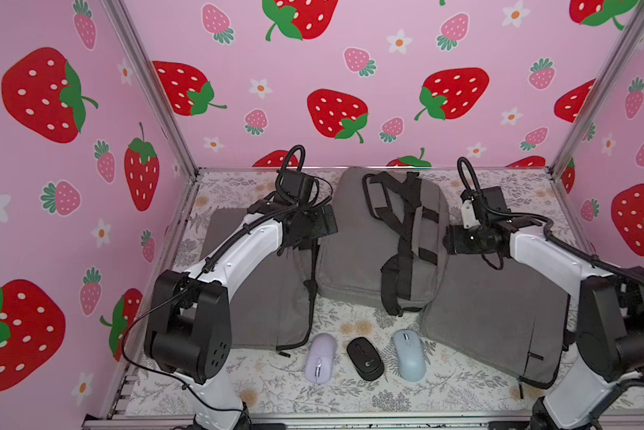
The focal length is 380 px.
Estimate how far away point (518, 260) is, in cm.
66.8
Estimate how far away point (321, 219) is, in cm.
83.8
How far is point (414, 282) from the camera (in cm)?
93.1
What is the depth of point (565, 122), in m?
1.138
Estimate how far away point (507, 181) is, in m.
1.217
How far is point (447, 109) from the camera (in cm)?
110.9
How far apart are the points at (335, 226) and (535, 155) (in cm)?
76.9
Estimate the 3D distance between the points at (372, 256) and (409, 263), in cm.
9.4
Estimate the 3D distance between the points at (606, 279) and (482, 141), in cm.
75.3
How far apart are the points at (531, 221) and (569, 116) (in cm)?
60.4
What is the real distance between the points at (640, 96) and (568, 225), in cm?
37.8
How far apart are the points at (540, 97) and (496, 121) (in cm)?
13.0
